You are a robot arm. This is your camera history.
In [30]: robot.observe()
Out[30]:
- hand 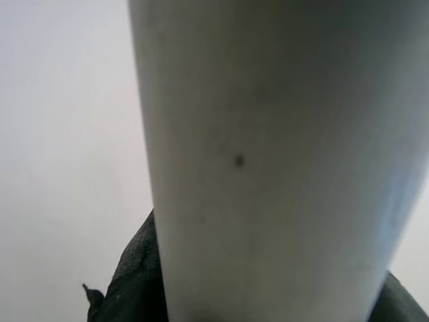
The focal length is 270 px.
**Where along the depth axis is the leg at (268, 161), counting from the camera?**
around 46 mm

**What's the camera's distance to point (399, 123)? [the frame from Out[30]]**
around 70 mm

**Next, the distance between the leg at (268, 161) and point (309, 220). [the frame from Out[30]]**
around 14 mm

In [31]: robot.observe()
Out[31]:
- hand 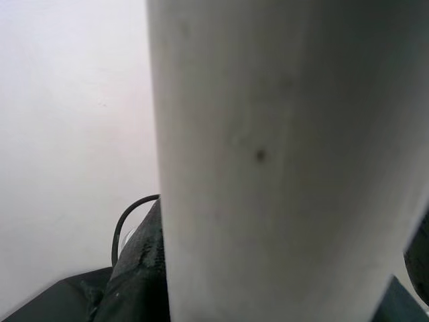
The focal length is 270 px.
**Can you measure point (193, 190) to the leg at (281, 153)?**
around 23 mm

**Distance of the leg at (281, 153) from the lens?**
around 57 mm

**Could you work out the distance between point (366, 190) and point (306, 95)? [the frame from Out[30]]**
around 42 mm

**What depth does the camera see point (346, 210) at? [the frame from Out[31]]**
around 61 mm

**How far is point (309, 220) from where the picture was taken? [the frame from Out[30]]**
around 49 mm

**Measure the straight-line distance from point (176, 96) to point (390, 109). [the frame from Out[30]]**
around 50 mm

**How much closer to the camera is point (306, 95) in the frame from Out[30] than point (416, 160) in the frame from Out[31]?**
26 mm

